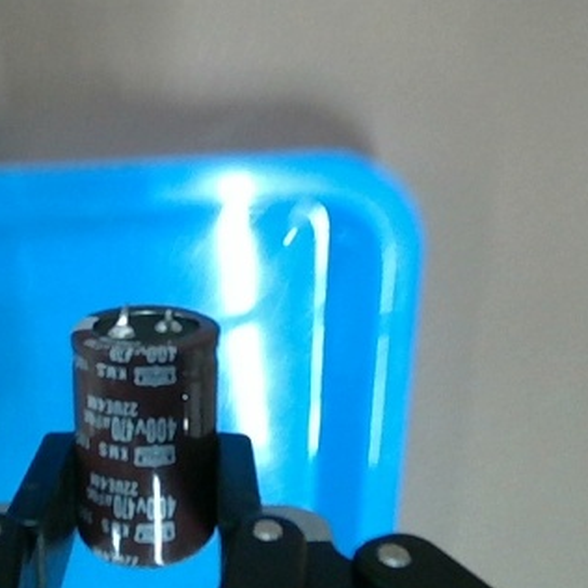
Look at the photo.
Prompt: what length is the dark brown electrolytic capacitor @ (144, 361)
(in inches)
Response: 2 inches.

Prompt: Quick check: width of the dark brown electrolytic capacitor @ (144, 361), in inches?
Response: 1 inch.

